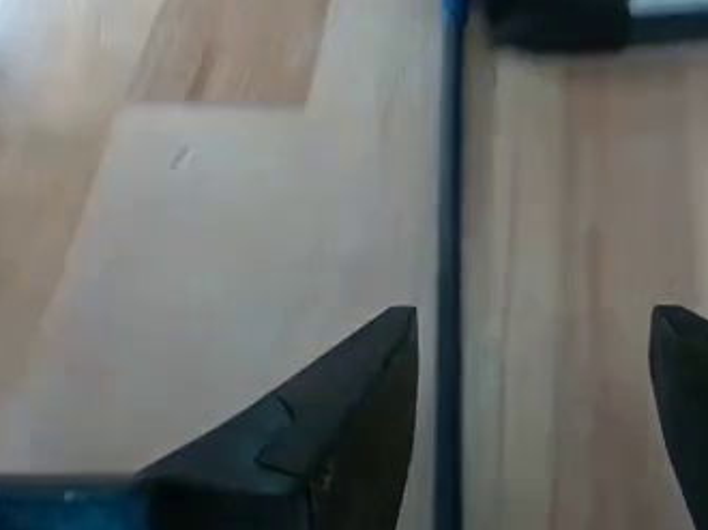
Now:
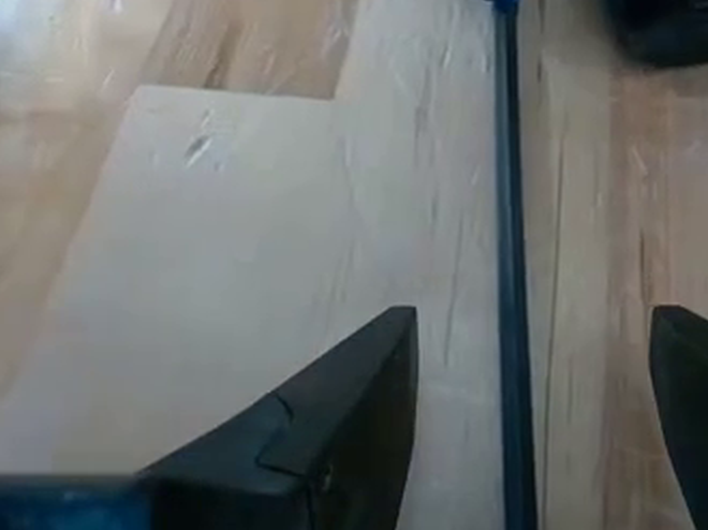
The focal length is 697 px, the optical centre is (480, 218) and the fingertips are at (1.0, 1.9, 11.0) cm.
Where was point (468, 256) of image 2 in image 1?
[431, 252]
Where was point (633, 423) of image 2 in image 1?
[583, 405]
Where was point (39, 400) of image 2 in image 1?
[43, 404]
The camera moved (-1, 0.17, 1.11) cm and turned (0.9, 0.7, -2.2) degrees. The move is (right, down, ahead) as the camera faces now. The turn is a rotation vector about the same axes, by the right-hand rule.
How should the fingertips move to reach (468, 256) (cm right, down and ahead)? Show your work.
Same point in image 1: (431, 252)
Lens distortion: small
Without the rotation = (431, 252) rotated by (-0.9, -0.7, 2.2) degrees = (421, 261)
Shift in x = 421 - 468 = -47 px
Pixels from centre = 421 - 480 = -59 px
Depth = (focal length * move right - pixels from centre * move ahead) / shift = (697 * (-1) - (-59) * 1.11) / (-47) = (-697 - (-65.49)) / (-47) = -631.51 / (-47) = 13.4 cm
Right of the camera = (x - centre x) * depth / focal length = (468 - 480) * 13.4 / 697 = -0.2 cm
Down from the camera = (y - centre y) * depth / focal length = (256 - 218) * 13.4 / 697 = 0.7 cm
From the fingertips = (right, down, depth) - fingertips = (-0.2, 0.7, 13.4) - (1.0, 1.9, 11.0) = (-1.2, -1.2, 2.4) cm
Between the fingers? no
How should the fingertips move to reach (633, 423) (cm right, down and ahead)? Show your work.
Same point in image 1: (583, 405)
Lens distortion: small
Without the rotation = (583, 405) rotated by (-0.9, -0.7, 2.2) degrees = (567, 420)
Shift in x = 567 - 633 = -66 px
Pixels from centre = 567 - 480 = 87 px
Depth = (focal length * move right - pixels from centre * move ahead) / shift = (697 * (-1) - 87 * 1.11) / (-66) = (-697 - 96.57) / (-66) = -793.57 / (-66) = 12.0 cm
Right of the camera = (x - centre x) * depth / focal length = (633 - 480) * 12.0 / 697 = 2.6 cm
Down from the camera = (y - centre y) * depth / focal length = (423 - 218) * 12.0 / 697 = 3.5 cm
From the fingertips = (right, down, depth) - fingertips = (2.6, 3.5, 12.0) - (1.0, 1.9, 11.0) = (1.6, 1.6, 1.0) cm
Between the fingers? no
